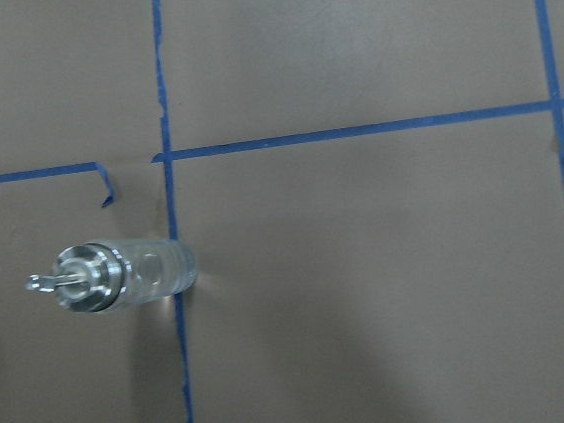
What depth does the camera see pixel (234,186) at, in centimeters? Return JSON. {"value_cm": 49.7}
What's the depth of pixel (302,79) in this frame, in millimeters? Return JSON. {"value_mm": 491}
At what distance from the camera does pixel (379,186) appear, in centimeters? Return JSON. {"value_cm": 47.4}
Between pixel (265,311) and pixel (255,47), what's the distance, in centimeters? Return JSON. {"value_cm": 28.6}
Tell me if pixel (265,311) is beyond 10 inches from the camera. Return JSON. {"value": true}
